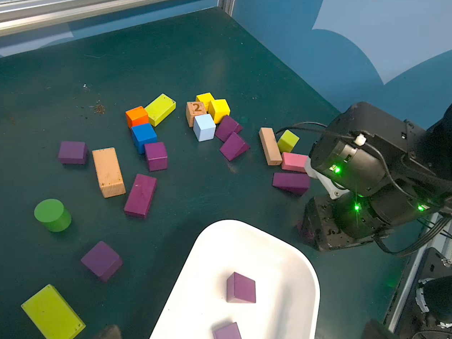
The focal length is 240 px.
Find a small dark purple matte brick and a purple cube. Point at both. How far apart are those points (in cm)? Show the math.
Small dark purple matte brick: pixel (241, 293), depth ≈ 30.3 cm
Purple cube: pixel (102, 260), depth ≈ 27.5 cm
Gap across the image ≈ 16.5 cm
Depth gap = 30.3 - 27.5 = 2.8 cm
Total distance = √(gap across the image² + depth gap²) = √(16.5² + 2.8²) = 16.7 cm
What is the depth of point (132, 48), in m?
0.486
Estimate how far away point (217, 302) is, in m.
0.315
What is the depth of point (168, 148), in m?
0.401
